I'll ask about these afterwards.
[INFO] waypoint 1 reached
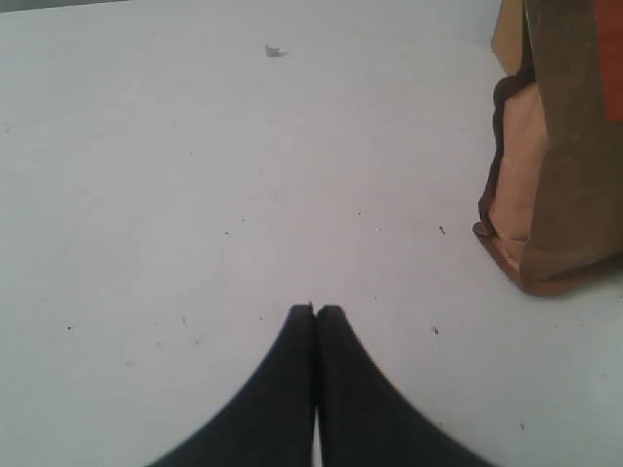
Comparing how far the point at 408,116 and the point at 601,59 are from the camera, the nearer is the point at 601,59.
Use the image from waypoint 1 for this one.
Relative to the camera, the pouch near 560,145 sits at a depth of 21.3cm.
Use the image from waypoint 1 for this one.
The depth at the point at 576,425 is 20.7cm.
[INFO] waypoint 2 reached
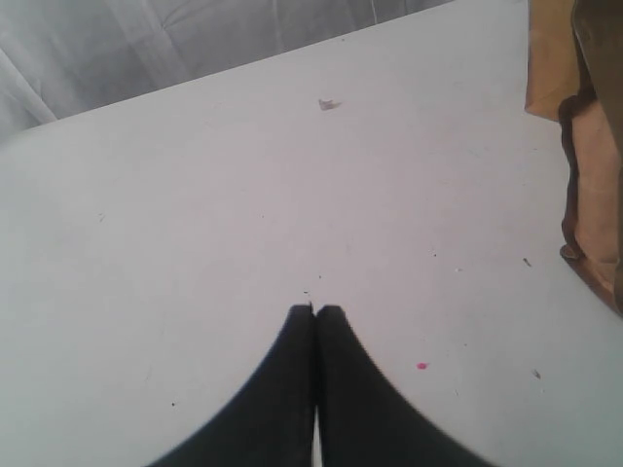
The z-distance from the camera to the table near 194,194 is 45.0cm.
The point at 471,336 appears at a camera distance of 25.6cm.
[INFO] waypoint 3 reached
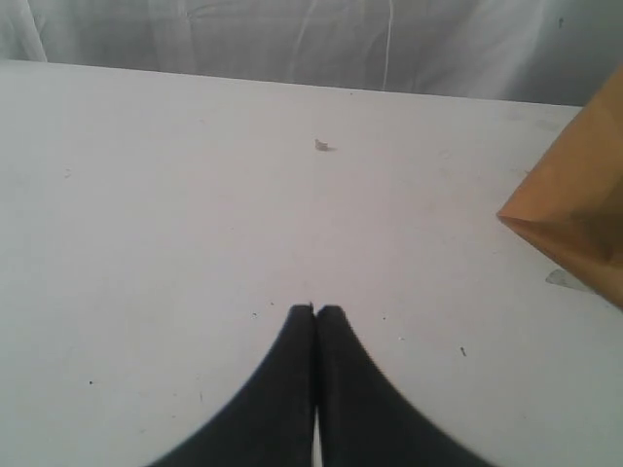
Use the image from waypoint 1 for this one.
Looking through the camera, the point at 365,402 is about 7.5cm away.
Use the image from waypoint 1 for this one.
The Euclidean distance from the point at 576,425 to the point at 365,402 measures 18.0cm.
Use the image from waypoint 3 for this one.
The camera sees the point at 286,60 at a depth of 69.9cm.
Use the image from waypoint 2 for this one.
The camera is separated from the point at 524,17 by 55.4cm.
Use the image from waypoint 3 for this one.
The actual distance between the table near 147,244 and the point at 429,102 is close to 42.8cm.
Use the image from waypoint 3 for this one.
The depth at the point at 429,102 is 63.7cm.
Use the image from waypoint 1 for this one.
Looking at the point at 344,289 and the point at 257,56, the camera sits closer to the point at 344,289.
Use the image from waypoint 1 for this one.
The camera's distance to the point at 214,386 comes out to 23.1cm.
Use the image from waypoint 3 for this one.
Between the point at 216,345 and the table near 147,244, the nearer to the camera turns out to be the point at 216,345.
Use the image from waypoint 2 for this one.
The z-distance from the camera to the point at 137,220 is 44.2cm.
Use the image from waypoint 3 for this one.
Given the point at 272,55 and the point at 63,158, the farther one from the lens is the point at 272,55.
